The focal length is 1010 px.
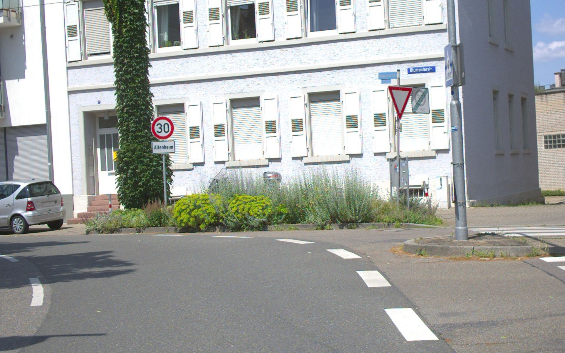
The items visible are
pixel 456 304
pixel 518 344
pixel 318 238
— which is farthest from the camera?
pixel 318 238

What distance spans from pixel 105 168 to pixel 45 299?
22625mm

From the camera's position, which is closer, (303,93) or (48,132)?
(303,93)

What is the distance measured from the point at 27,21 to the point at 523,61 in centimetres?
1700

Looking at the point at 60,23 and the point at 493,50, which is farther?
the point at 60,23

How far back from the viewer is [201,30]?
103 ft

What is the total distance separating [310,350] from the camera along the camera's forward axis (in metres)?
7.63

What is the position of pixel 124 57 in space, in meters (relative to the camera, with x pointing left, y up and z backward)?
(5.00, 3.68, -32.39)

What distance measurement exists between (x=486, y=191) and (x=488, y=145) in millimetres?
1368

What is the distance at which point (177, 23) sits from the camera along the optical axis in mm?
32525

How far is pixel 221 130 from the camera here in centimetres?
3117

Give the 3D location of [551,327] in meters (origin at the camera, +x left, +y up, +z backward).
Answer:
(-2.20, -1.25, -8.18)

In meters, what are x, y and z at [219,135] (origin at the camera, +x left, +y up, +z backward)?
(1.87, 1.16, -31.17)

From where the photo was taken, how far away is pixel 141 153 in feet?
86.1

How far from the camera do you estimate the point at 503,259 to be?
13056 millimetres

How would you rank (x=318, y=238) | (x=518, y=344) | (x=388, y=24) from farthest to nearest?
1. (x=388, y=24)
2. (x=318, y=238)
3. (x=518, y=344)

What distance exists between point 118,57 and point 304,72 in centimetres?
659

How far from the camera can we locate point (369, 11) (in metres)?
29.3

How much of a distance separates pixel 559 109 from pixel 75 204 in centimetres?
2886

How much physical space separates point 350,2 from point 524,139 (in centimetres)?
931

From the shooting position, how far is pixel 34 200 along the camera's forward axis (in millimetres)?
29248

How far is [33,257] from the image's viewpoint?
17.0m

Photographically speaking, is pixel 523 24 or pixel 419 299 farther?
pixel 523 24
